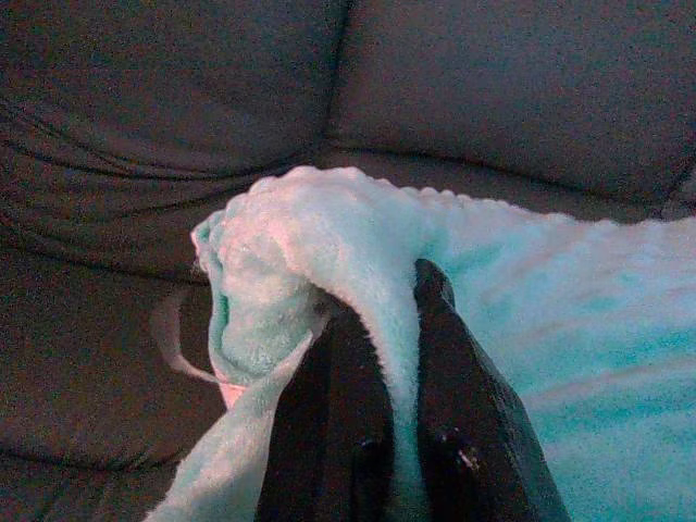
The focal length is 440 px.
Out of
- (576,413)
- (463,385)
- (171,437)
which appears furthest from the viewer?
(171,437)

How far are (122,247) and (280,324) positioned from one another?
0.58 m

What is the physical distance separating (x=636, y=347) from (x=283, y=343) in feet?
0.27

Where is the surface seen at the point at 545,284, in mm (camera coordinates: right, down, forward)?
(54, 7, 124)

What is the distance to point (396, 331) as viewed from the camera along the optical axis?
6.8 cm

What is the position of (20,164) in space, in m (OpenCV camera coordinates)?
(-0.436, -0.126, 0.579)

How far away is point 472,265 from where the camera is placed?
0.407ft

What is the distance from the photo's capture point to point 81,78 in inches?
21.46

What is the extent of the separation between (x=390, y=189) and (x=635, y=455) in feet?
0.26

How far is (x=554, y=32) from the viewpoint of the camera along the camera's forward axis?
53.9cm

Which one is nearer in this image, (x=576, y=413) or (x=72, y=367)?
(x=576, y=413)

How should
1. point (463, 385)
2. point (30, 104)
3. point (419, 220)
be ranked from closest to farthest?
point (463, 385) → point (419, 220) → point (30, 104)

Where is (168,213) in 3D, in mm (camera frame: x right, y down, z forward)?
(-253, -64, 608)

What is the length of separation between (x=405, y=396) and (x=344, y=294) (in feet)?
0.06

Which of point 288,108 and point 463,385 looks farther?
point 288,108

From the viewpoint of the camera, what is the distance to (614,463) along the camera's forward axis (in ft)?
0.27

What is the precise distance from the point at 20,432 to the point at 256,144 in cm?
41.6

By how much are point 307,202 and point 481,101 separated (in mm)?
548

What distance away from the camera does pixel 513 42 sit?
54.5cm

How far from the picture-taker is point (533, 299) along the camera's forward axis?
4.67 inches

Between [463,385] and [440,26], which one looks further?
[440,26]

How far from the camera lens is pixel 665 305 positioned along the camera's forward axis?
0.381 ft

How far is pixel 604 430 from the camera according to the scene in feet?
0.28
